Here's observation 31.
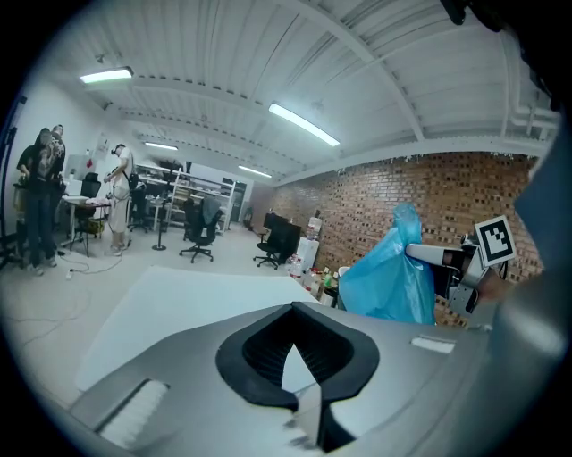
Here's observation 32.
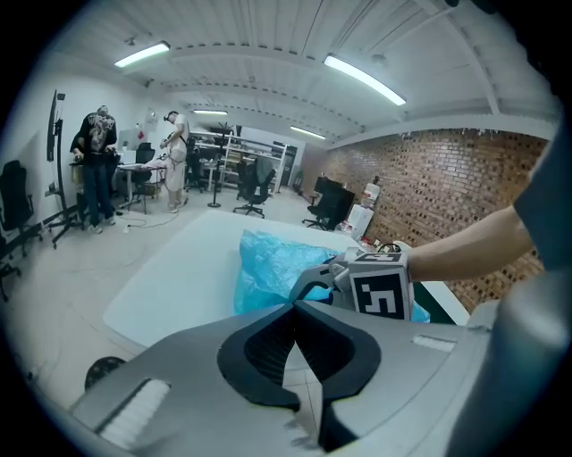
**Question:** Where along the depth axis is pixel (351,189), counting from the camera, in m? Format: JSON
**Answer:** {"value_m": 3.01}

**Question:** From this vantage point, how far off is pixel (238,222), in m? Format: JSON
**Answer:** {"value_m": 0.55}

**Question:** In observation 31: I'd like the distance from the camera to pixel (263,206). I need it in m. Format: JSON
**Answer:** {"value_m": 6.03}

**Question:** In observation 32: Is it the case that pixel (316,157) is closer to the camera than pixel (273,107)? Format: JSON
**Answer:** {"value": false}

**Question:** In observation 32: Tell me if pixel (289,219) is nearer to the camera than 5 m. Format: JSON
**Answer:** {"value": true}

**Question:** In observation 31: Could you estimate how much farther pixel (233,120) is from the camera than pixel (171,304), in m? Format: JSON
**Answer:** {"value_m": 1.85}

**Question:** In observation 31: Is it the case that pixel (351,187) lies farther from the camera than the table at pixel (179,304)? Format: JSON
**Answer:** {"value": true}

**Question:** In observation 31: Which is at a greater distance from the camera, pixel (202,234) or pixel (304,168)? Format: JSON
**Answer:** {"value": "pixel (304,168)"}

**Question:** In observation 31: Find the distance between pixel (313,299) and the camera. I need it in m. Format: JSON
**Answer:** {"value_m": 0.63}

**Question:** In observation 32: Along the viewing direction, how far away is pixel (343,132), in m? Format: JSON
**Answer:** {"value_m": 3.43}

